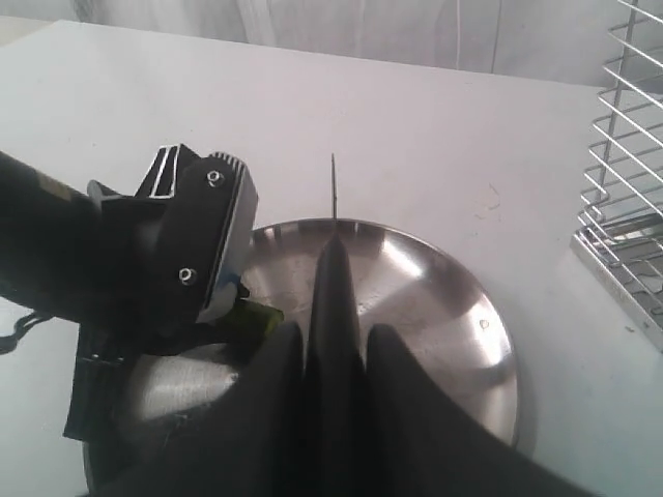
[request] What's the 3D distance the plate at pixel (456,331) to the point at (589,444) (m)?
[reply] 0.094 m.
[request] What distance is the plate at pixel (456,331) from the camera at (m)?
[reply] 0.330 m.
[request] What distance is the point at (444,145) from the camera at (m)?
[reply] 0.499 m.
[request] distance from camera to the point at (319,122) (m)?
[reply] 0.562 m.
